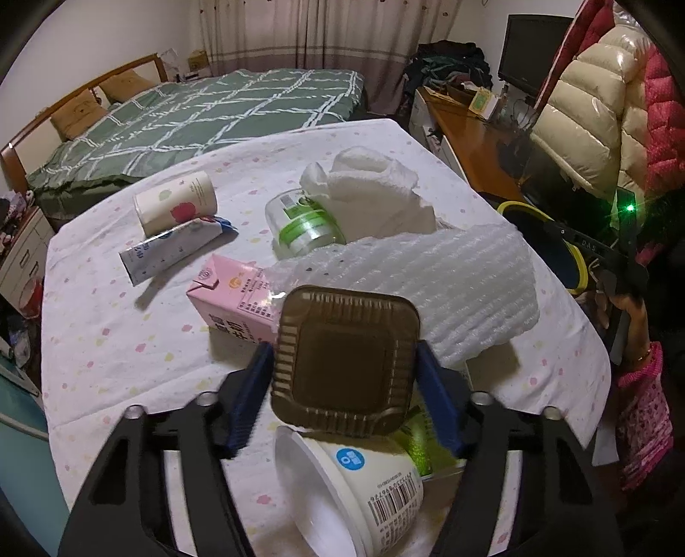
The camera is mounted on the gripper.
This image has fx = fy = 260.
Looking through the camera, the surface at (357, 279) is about 12.5 centimeters away.
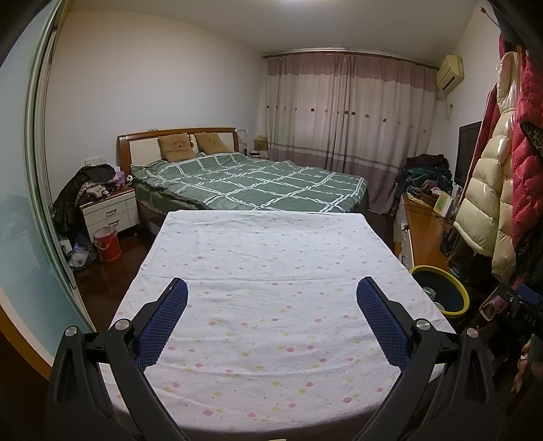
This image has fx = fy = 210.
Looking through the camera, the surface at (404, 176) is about 212.5 centimeters away.
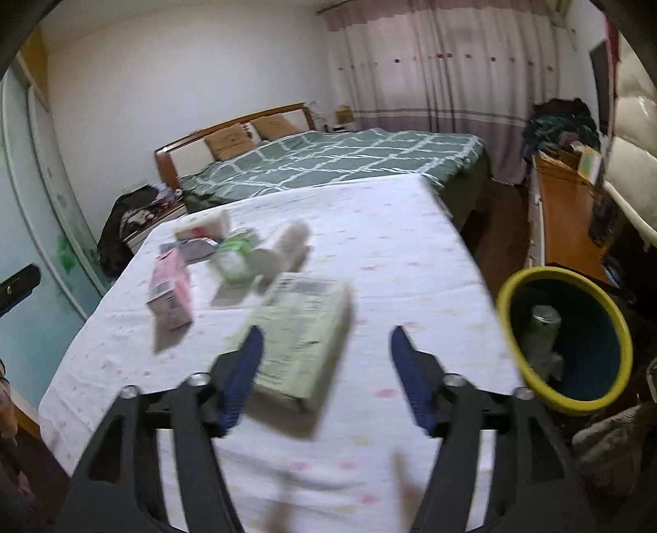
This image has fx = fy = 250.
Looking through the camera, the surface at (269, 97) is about 241.5 centimeters away.
